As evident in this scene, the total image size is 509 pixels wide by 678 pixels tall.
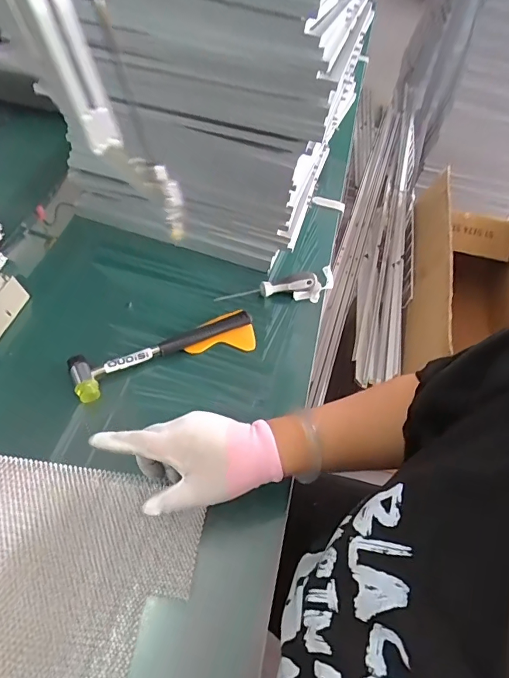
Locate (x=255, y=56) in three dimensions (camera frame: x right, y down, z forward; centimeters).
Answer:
(0.1, -28.2, 44.5)

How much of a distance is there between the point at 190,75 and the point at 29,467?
442 mm

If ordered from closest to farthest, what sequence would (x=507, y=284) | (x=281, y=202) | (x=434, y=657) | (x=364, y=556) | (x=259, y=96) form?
(x=434, y=657)
(x=364, y=556)
(x=259, y=96)
(x=281, y=202)
(x=507, y=284)

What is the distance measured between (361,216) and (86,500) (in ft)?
2.889

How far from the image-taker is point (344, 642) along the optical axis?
0.283 metres

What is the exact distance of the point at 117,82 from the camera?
20.10 inches

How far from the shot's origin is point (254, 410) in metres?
0.992

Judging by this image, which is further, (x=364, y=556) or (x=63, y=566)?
(x=63, y=566)

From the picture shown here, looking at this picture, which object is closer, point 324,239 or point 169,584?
point 169,584

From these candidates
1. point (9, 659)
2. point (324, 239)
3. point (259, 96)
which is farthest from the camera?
point (324, 239)

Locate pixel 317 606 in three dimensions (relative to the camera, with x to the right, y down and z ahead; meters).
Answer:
(0.044, 0.186, 0.308)

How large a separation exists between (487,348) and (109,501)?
367 millimetres

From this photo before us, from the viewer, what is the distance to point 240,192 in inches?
23.83

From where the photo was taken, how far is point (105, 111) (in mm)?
264

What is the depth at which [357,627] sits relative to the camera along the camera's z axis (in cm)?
28.3

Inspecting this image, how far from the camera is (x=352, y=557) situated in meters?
0.297

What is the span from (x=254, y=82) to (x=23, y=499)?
479mm

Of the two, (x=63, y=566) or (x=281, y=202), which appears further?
(x=281, y=202)

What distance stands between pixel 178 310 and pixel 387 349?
0.500 metres

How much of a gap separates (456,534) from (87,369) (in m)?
0.438

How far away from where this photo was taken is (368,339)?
3.365ft

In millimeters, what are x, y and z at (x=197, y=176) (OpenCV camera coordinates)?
(-78, -223, 612)

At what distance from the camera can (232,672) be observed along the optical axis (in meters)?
0.469
